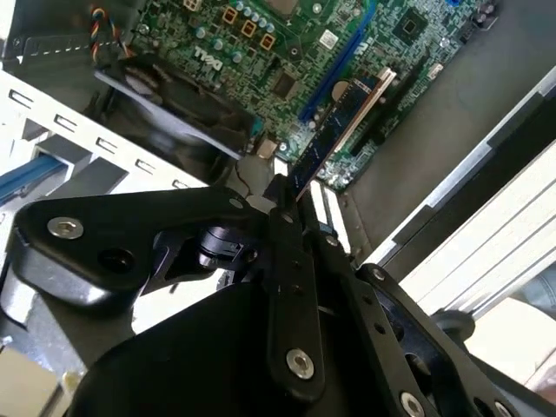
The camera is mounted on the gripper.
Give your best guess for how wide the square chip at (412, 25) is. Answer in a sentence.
In reality, the square chip at (412, 25) is 21 millimeters wide.
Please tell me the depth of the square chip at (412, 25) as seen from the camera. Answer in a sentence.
In camera coordinates, the square chip at (412, 25) has a depth of 288 millimeters.
